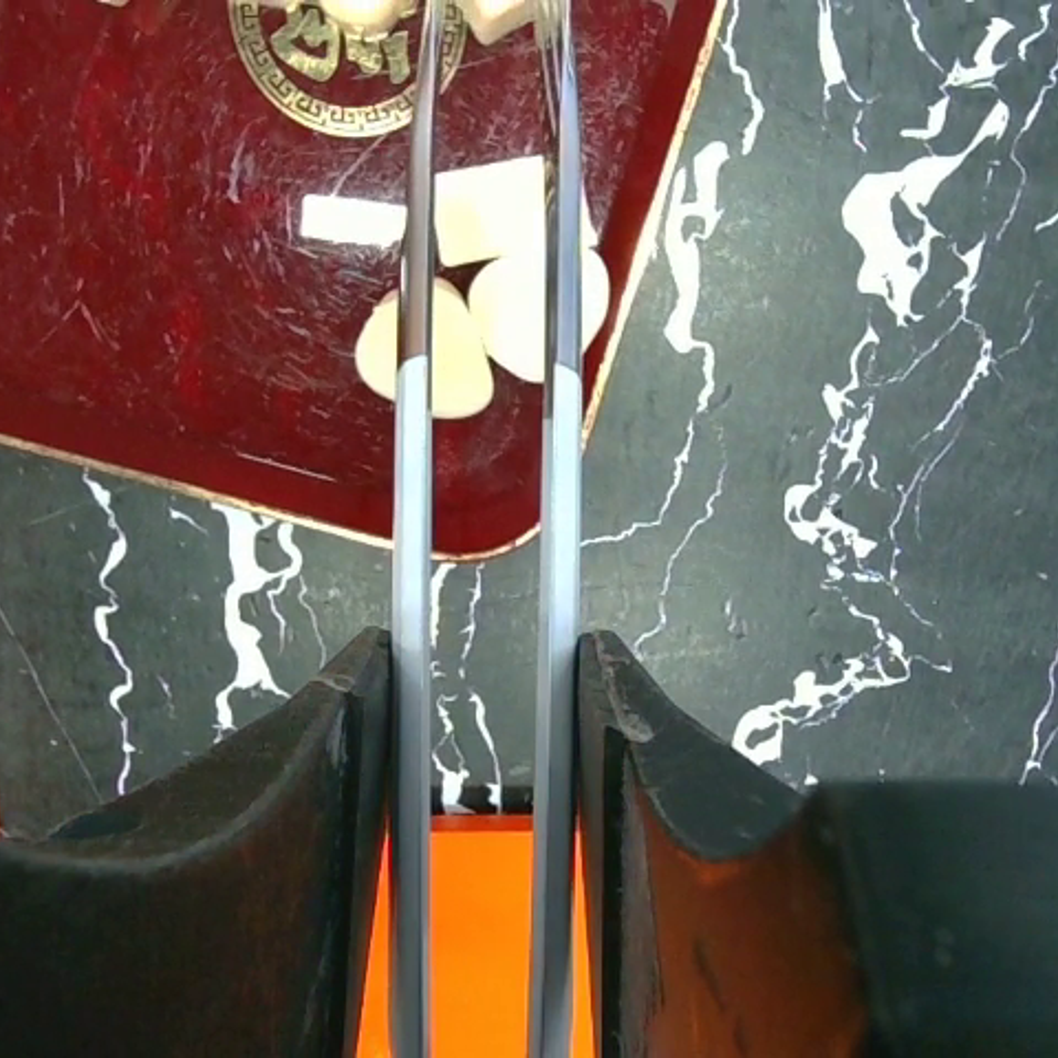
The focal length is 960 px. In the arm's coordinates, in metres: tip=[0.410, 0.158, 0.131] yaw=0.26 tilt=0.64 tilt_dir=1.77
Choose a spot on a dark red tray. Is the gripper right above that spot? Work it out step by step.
Dark red tray: pixel (122, 318)
Where the gripper would land: (483, 514)
Error right in the image ≈ -0.089 m
Error up in the image ≈ 0.051 m
Image right, in the arm's axes = (cos(yaw), sin(yaw)) = (cos(0.26), sin(0.26)) = (0.966, 0.257)
Image up, in the arm's axes = (-sin(yaw), cos(yaw)) = (-0.257, 0.966)
Move = error right × image right + error up × image up = -0.089 × (0.966, 0.257) + 0.051 × (-0.257, 0.966) = (-0.099, 0.026) m
Goal = tip + move = (0.410, 0.158) + (-0.099, 0.026) = (0.311, 0.184) m
Length of the move = √((-0.099)² + 0.026²) = 0.102 m
Lined up (within 0.02 m)? 0.102 ≥ 0.02, so no
